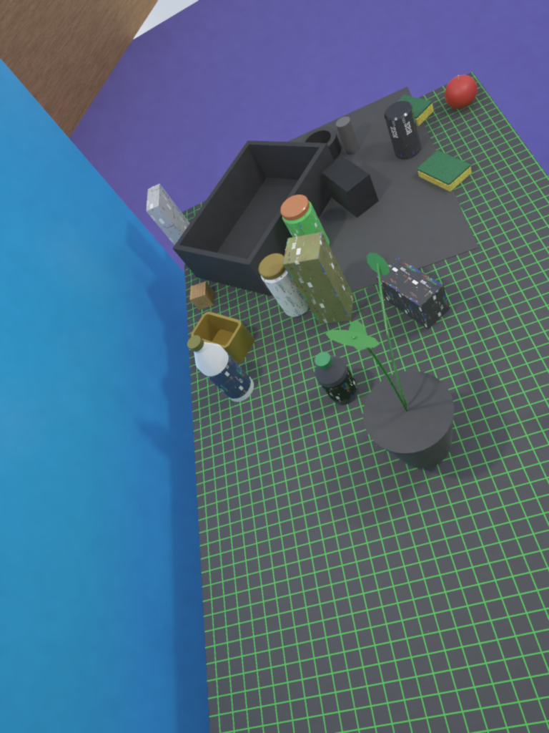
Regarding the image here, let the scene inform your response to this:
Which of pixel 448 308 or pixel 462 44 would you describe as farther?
pixel 462 44

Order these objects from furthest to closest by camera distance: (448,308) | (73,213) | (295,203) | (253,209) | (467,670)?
(253,209)
(73,213)
(295,203)
(448,308)
(467,670)

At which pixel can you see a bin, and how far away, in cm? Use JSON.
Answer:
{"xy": [222, 333], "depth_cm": 129.1}

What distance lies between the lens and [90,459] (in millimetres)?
1029

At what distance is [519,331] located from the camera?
3.228 ft

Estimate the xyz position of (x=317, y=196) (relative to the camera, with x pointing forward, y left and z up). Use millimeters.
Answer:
(1327, -108, 424)

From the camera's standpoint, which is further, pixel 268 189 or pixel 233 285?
pixel 268 189

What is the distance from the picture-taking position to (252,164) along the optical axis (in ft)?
4.815

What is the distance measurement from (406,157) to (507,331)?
1.872ft

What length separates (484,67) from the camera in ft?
9.120

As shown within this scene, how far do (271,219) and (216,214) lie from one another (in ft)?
0.476

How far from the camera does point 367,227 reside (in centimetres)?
127.0

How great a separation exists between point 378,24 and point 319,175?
2.755m

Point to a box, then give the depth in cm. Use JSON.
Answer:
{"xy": [166, 213], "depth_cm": 138.9}

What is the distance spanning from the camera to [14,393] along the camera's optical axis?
905mm

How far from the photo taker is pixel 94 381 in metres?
1.129

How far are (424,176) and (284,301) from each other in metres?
0.461

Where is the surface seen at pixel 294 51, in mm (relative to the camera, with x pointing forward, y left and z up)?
(3663, -140, 2170)

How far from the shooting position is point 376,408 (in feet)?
2.884
